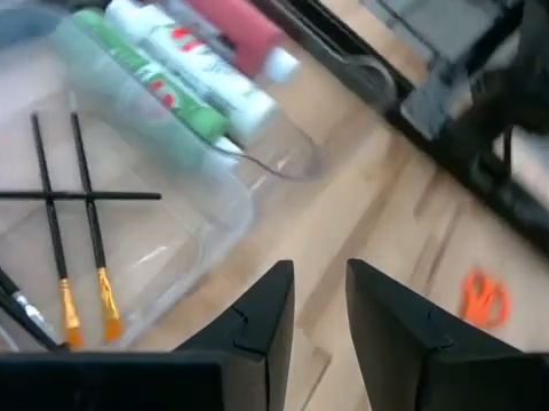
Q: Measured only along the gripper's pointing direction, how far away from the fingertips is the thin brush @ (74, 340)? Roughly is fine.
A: 9 cm
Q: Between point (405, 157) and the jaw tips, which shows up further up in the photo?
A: point (405, 157)
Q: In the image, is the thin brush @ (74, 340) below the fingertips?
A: yes
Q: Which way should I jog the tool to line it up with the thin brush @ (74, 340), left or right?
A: left
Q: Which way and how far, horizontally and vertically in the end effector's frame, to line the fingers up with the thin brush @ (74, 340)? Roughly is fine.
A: left: 14 cm, down: 10 cm
